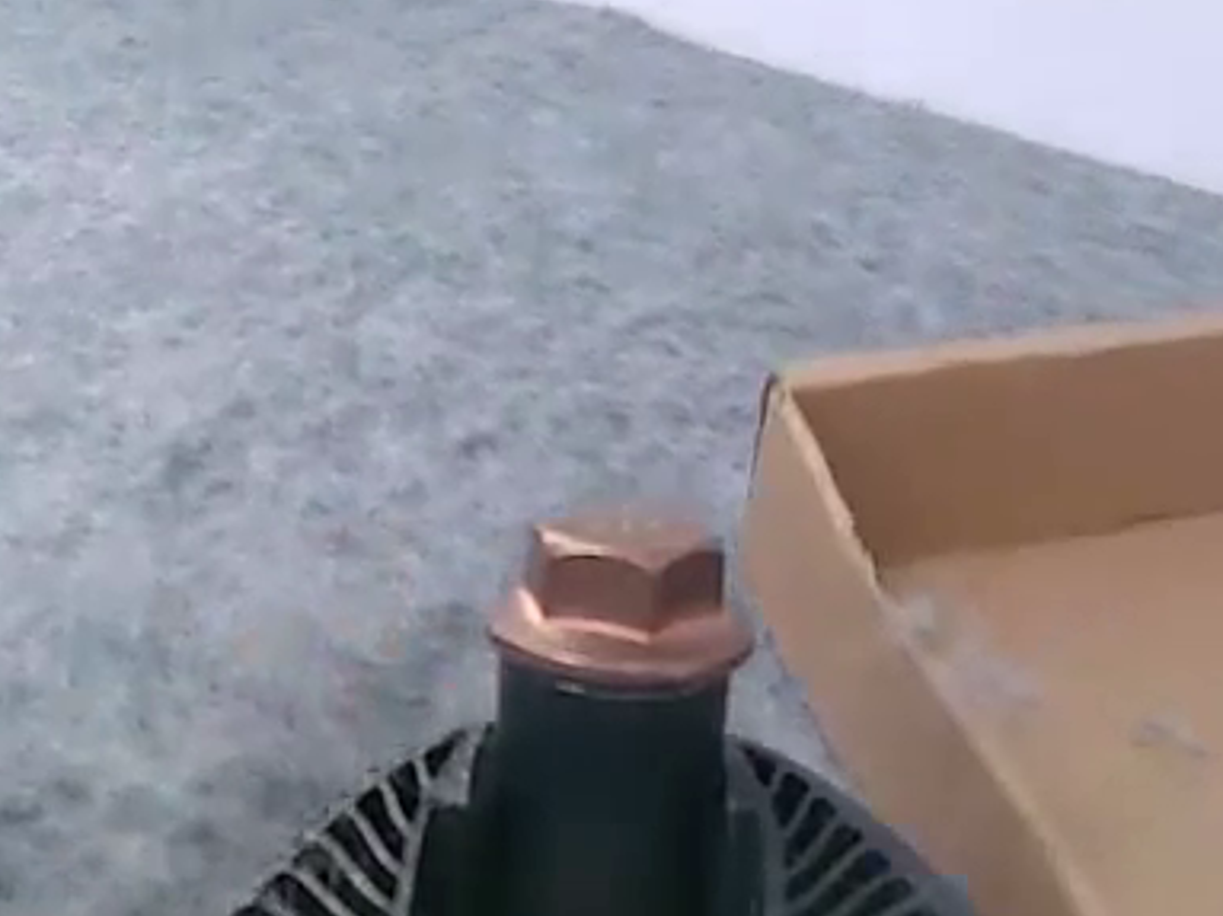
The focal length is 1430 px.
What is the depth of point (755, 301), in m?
0.34
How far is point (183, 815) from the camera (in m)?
0.20
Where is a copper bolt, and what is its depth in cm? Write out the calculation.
Pixel: (621, 604)
Edges: (506, 601), (726, 601)
Size in pixels = 726 − 506 = 220 px
Actual size ≈ 1.7 cm
Distance = focal length × actual size ÷ size in pixels = 1430 × 1.7 ÷ 220 = 11.1 cm
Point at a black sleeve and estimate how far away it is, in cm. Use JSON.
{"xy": [601, 892], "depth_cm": 10.7}
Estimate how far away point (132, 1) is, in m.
0.47
